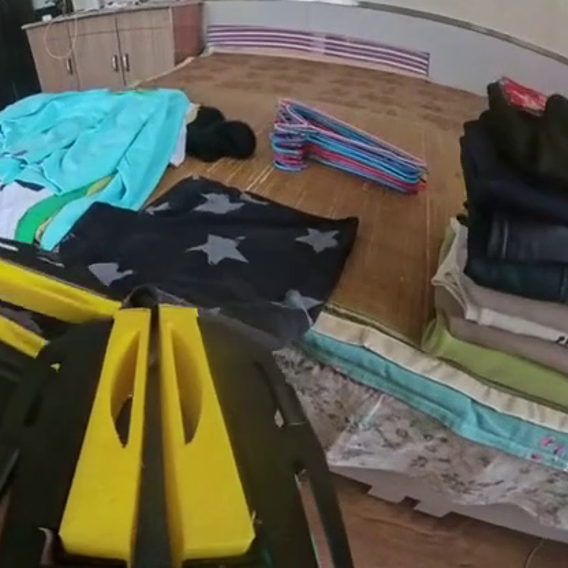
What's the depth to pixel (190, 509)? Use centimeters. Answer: 6.0
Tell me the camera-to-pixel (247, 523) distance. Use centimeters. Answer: 6.0
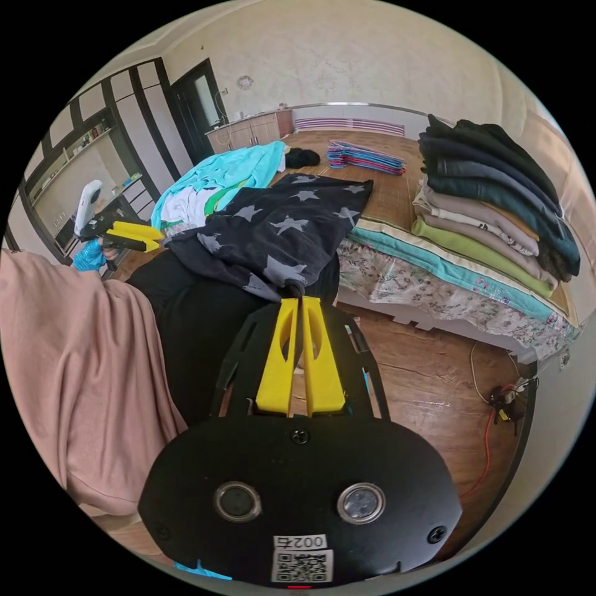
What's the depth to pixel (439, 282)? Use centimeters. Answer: 44.3
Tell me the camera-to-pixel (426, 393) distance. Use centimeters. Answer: 68.3
